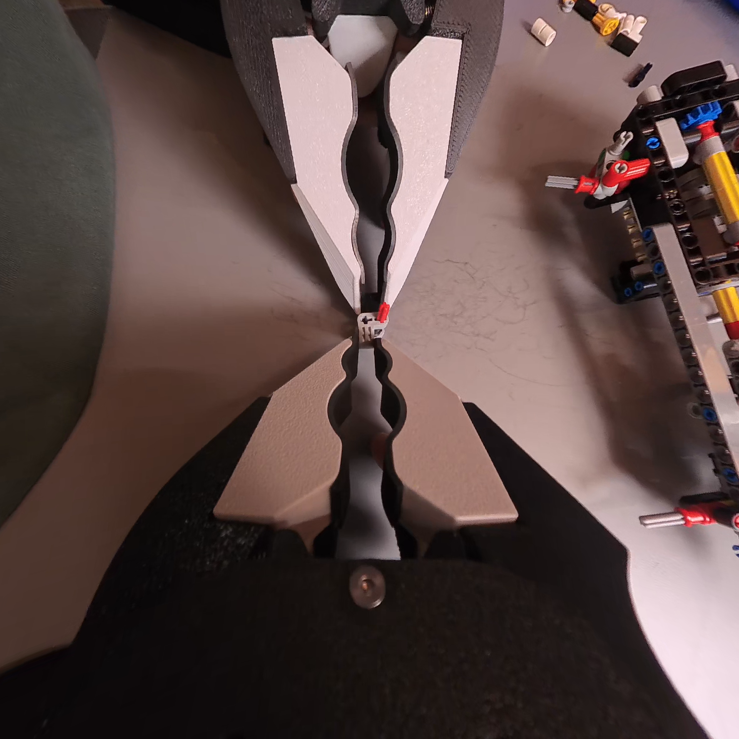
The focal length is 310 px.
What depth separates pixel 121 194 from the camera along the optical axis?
0.178 metres

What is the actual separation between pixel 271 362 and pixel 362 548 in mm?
99

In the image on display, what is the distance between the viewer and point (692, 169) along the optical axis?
0.149 m

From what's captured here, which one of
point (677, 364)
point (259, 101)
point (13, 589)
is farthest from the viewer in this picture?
point (677, 364)

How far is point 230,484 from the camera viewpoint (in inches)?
2.74

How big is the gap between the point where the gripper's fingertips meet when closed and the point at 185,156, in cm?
16.2

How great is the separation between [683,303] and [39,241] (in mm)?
283

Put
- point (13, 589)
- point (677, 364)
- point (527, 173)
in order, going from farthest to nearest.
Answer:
1. point (527, 173)
2. point (677, 364)
3. point (13, 589)

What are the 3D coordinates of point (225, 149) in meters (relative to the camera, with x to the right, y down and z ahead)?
(-0.088, -0.134, 0.189)

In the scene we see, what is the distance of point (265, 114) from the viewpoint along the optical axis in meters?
0.109

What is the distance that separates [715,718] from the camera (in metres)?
0.132

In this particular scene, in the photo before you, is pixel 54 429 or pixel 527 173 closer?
pixel 54 429

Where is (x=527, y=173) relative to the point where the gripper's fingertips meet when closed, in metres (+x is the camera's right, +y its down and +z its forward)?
(0.100, -0.110, 0.043)

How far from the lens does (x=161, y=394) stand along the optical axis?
15.3cm

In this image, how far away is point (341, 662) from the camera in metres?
0.042

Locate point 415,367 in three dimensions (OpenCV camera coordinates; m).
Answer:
(0.017, -0.001, 0.111)

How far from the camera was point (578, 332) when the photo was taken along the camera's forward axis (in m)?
0.172

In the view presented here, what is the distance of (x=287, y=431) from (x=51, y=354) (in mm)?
136

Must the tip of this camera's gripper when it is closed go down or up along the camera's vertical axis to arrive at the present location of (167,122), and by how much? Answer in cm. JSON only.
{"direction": "up", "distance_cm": 13.8}

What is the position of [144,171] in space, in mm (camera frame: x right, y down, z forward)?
(-132, -116, 182)

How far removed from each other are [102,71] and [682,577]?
16.96 inches

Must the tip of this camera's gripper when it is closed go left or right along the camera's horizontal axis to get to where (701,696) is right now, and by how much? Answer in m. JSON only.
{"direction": "right", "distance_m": 0.144}

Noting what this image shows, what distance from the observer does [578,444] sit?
15.7 cm

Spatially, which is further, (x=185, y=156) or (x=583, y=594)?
(x=185, y=156)

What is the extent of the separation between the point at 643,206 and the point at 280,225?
0.602 feet

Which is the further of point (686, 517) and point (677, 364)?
point (677, 364)

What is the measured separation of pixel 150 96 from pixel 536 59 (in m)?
0.261
